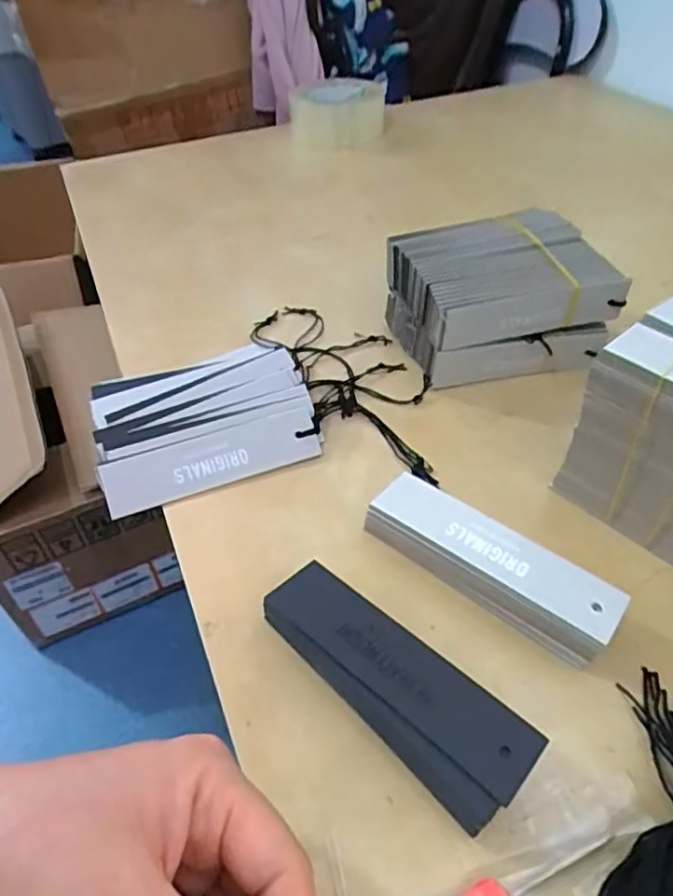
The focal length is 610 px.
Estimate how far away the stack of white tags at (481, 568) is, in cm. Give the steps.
Opposite edges: (371, 501), (614, 636)
Physical size ≈ 14.0 cm
Size in pixels = √((614 − 371)² + (636 − 501)²) = 278 px
Depth = focal length × physical size / size in pixels = 610 × 14.0 / 278 = 30.7 cm
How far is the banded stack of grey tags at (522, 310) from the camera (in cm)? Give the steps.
Opposite edges: (385, 319), (631, 280)
Physical size ≈ 17.7 cm
Size in pixels = √((631 − 385)² + (319 − 280)²) = 249 px
Depth = focal length × physical size / size in pixels = 610 × 17.7 / 249 = 43.4 cm
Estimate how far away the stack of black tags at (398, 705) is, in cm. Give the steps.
Opposite edges: (298, 570), (514, 798)
Physical size ≈ 13.7 cm
Size in pixels = √((514 − 298)² + (798 − 570)²) = 314 px
Depth = focal length × physical size / size in pixels = 610 × 13.7 / 314 = 26.6 cm
